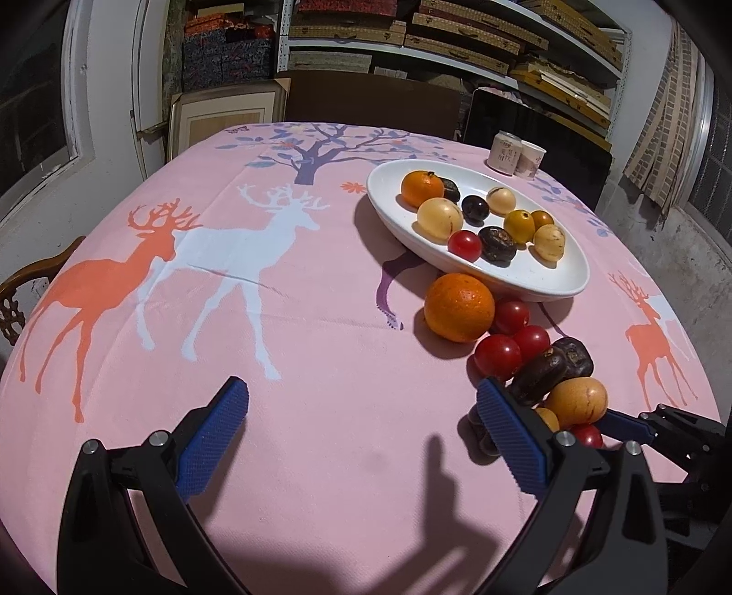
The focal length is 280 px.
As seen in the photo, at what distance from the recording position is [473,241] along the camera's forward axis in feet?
0.697

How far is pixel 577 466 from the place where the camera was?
1.97 inches

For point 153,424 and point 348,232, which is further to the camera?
point 348,232

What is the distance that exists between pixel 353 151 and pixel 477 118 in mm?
1020

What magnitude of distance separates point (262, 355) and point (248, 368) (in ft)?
0.039

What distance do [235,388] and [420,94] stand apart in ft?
4.695

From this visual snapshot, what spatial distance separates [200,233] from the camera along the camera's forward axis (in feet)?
0.719

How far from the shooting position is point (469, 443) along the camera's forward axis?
133mm

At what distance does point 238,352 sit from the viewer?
0.152m

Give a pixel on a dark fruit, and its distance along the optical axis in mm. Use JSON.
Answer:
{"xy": [538, 378], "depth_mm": 132}

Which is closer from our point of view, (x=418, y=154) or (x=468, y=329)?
(x=468, y=329)

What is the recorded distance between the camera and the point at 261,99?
1012 mm

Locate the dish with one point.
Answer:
[549, 289]

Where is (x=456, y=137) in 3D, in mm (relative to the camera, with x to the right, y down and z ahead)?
(485, -838, 1208)

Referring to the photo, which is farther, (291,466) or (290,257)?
(290,257)

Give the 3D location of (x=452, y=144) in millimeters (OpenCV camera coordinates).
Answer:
(223, -386, 589)

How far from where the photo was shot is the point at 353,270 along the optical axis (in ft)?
0.714

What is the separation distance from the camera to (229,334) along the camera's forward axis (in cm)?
15.9

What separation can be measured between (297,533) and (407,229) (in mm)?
200
